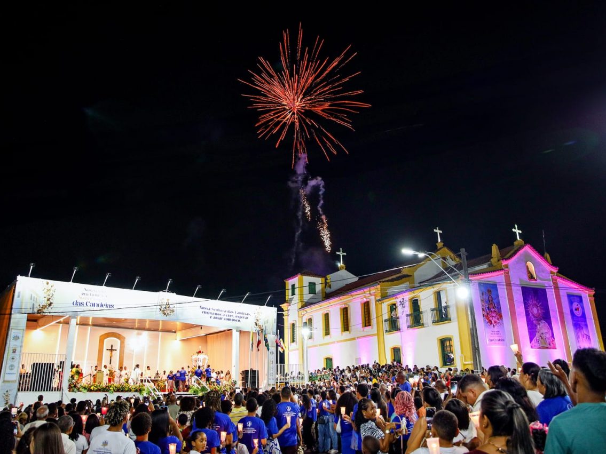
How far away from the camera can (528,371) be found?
5.57 meters

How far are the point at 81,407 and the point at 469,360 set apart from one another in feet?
74.5

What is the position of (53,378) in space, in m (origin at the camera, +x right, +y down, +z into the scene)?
(-10.19, 6.21, 19.02)

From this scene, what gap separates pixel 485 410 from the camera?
3.11 metres

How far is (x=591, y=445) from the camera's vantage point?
102 inches

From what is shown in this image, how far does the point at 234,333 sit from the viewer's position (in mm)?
25360

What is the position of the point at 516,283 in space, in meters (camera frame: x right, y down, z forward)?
(13.87, 3.66, 30.05)

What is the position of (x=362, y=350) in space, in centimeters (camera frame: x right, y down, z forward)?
(446, 929, 3485)

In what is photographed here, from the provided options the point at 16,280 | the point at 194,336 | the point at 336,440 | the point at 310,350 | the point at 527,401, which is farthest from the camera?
the point at 310,350

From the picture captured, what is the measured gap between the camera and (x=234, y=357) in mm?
25359

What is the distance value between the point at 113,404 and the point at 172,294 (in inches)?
698

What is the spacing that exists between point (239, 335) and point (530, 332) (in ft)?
59.8

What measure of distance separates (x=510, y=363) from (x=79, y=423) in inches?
1022

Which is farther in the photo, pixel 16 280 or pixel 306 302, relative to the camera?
pixel 306 302

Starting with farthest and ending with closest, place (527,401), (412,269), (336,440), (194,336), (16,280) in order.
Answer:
(412,269)
(194,336)
(16,280)
(336,440)
(527,401)

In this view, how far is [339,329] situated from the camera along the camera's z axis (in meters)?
37.6

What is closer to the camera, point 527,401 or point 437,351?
point 527,401

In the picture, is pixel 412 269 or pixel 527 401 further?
pixel 412 269

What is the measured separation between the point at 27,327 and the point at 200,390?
961 centimetres

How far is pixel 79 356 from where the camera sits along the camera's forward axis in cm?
2508

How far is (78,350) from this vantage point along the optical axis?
82.4 ft

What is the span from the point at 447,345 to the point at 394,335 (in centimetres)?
465

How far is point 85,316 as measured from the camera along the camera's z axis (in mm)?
20173
